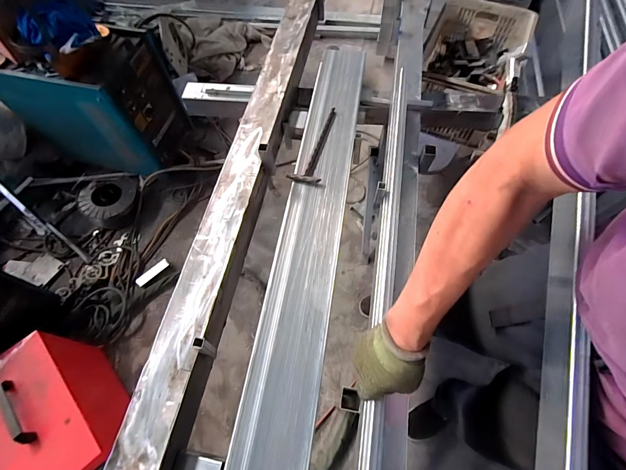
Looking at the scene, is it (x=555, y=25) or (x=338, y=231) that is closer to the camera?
(x=338, y=231)

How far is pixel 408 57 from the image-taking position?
104.0cm

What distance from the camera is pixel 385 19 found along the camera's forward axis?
1888 millimetres

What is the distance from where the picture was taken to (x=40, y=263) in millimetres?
1477

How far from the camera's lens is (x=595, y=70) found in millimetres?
251

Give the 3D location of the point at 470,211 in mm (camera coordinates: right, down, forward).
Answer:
(174, -25, 362)

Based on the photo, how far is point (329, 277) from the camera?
2.415 feet

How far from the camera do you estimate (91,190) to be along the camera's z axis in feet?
5.047

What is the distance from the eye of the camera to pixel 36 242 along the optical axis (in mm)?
1553

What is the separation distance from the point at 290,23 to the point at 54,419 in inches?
54.62

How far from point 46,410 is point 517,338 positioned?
1.190 m

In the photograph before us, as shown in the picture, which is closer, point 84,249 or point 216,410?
point 216,410

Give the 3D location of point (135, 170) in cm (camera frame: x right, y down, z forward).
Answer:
(-87.0, -31.4, 160.6)

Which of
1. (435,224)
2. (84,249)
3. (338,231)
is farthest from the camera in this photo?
(84,249)

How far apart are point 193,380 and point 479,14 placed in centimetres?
166.0

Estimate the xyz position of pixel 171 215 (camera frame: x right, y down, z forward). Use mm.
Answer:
(-691, -96, 1601)

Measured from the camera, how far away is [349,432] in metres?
1.184

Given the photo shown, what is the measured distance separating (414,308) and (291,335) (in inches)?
13.30

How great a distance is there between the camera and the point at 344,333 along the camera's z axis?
4.446 feet

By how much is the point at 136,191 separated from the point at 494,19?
1752 millimetres

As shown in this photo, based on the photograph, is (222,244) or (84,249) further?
(84,249)

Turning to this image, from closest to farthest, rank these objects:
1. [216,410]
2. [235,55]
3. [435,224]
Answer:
1. [435,224]
2. [216,410]
3. [235,55]

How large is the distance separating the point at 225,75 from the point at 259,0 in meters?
0.787
